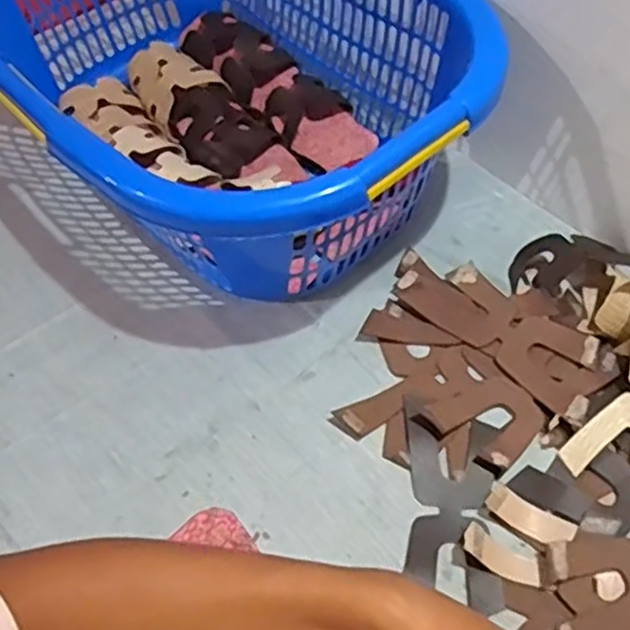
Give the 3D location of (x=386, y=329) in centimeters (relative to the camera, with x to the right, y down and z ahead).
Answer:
(7.3, 1.4, 74.8)

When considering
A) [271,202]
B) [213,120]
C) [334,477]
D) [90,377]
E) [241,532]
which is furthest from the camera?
[213,120]

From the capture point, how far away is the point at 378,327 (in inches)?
29.50

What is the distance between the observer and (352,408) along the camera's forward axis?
70.3cm

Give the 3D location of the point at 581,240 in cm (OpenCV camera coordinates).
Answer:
(28.3, -8.0, 76.1)

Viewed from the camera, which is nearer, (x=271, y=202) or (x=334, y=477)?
(x=271, y=202)

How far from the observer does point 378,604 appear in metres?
0.358

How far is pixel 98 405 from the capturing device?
72.9cm

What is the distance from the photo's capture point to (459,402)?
698 mm

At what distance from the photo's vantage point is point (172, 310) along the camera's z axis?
2.610 ft

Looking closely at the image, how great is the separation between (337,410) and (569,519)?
228 millimetres

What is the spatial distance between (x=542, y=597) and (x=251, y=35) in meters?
0.722

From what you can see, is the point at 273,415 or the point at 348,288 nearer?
the point at 273,415

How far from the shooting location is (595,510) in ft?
2.105

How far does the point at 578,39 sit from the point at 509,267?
9.49 inches

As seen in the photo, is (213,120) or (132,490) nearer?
(132,490)

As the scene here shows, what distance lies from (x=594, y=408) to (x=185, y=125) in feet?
1.893

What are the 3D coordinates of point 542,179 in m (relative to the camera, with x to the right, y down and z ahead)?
(0.261, -0.156, 0.821)

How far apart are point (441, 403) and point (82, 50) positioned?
27.62 inches

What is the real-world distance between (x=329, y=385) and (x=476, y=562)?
0.693 feet

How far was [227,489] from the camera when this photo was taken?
0.671m

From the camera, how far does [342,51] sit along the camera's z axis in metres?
0.887

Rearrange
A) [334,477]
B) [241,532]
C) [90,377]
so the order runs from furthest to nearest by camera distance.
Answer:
[90,377], [334,477], [241,532]
